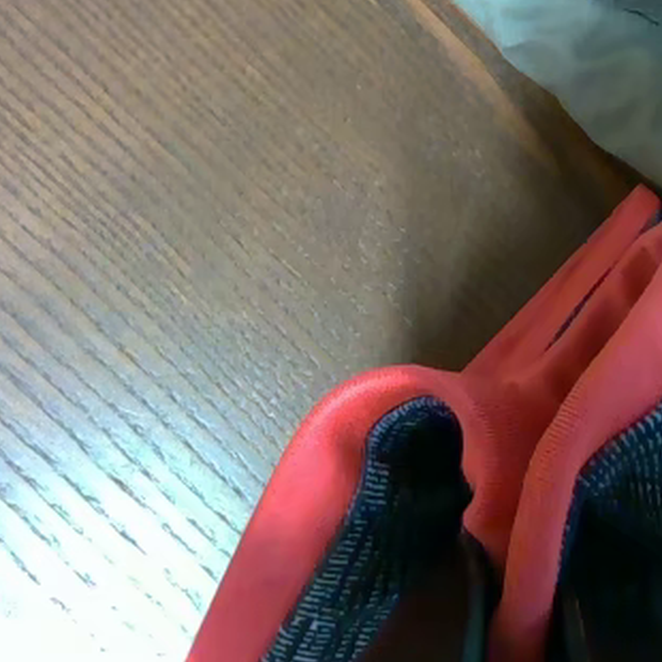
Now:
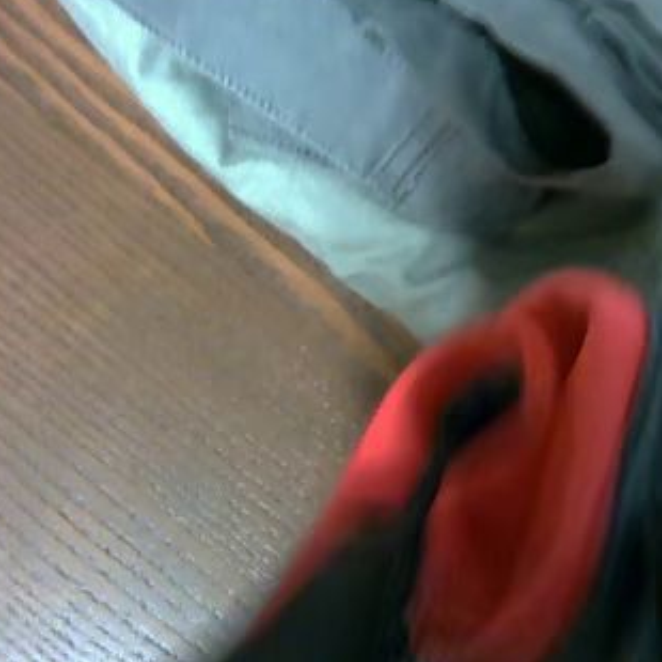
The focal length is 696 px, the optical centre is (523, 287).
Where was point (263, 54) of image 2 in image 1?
out of view
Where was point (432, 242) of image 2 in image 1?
[607, 14]
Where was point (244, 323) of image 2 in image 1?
[405, 87]
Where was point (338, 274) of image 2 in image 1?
[503, 44]
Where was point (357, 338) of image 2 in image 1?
[510, 115]
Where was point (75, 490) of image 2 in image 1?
[251, 222]
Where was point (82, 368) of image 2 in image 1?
[256, 110]
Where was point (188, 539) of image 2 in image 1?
[351, 281]
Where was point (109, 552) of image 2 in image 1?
[281, 282]
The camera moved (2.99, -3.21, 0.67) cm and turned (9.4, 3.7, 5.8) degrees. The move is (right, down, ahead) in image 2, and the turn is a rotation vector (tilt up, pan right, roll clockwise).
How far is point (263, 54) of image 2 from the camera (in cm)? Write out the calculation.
Match in image 1: out of view, so can't triangulate
Estimated depth: about 17.9 cm
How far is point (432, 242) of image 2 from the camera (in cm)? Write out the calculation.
Match in image 1: (607, 14)
Lens distortion: small
With the camera's turn undone = (607, 14) rotated by (-9.4, -3.7, -5.8) degrees = (538, 135)
Disparity in y = 135 - 242 = -107 px
Pixels from centre = 135 - 287 = -152 px
Depth = (focal length * move down - pixels from centre * move ahead) / disparity = (696 * (-3.21) - (-152) * 0.67) / (-107) = (-2234.16 - (-101.84)) / (-107) = -2132.32 / (-107) = 19.9 cm
